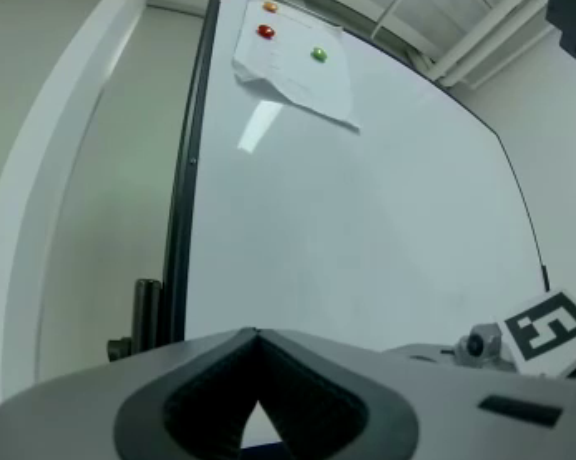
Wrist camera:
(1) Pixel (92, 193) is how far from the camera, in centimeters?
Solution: 58 centimeters
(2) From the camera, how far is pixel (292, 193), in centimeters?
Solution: 27 centimeters
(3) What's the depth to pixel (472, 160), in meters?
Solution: 0.59 meters
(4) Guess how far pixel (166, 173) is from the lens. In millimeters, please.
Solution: 720 millimeters
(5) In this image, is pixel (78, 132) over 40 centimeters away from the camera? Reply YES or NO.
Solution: YES
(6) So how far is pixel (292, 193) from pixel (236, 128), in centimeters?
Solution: 10 centimeters
